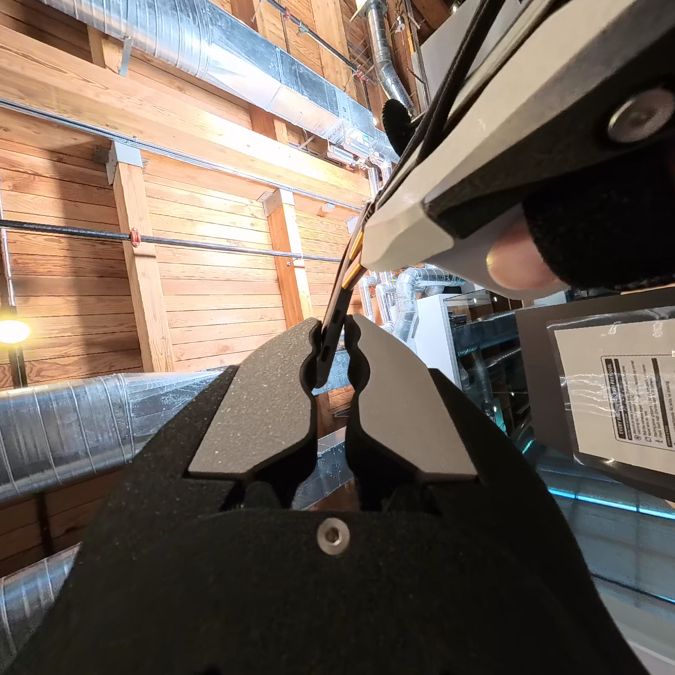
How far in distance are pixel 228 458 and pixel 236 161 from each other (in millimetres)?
2714

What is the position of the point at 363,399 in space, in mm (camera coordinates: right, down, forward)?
(8, 18, 82)

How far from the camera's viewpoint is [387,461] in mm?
66

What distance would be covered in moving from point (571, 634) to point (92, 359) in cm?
241.9

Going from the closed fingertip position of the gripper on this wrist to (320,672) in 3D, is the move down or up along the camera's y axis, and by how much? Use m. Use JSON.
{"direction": "down", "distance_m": 0.052}

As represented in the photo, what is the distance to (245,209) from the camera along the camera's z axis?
2750mm

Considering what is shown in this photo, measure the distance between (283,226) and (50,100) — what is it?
158.9cm

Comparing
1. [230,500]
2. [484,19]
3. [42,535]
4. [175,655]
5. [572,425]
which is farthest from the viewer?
[42,535]

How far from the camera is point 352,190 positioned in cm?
299.0

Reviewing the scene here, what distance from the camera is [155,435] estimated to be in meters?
0.07

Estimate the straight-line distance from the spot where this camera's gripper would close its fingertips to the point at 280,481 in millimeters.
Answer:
88

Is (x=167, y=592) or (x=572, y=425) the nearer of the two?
(x=167, y=592)

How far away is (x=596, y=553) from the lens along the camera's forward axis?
340.7cm

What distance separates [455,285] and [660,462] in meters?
3.28

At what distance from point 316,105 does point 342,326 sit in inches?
116.24

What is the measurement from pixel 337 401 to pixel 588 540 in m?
3.71

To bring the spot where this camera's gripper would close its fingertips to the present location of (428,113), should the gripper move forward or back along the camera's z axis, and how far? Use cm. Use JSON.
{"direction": "back", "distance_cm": 4.4}

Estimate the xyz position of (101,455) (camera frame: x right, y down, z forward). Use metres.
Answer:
(-1.121, 0.559, 1.343)

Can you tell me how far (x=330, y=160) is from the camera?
3275 mm

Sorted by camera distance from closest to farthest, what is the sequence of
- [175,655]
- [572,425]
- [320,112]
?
1. [175,655]
2. [572,425]
3. [320,112]

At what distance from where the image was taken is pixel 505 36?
0.261 ft

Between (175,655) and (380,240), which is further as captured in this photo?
(380,240)

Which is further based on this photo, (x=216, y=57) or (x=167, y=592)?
(x=216, y=57)

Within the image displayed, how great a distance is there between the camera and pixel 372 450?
0.07 metres

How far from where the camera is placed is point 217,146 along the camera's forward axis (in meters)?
2.06

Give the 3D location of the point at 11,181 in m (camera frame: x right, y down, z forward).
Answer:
(-1.963, -0.937, 1.703)

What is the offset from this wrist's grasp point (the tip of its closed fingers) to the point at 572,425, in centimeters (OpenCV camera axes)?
(39.0, 15.4, 32.5)
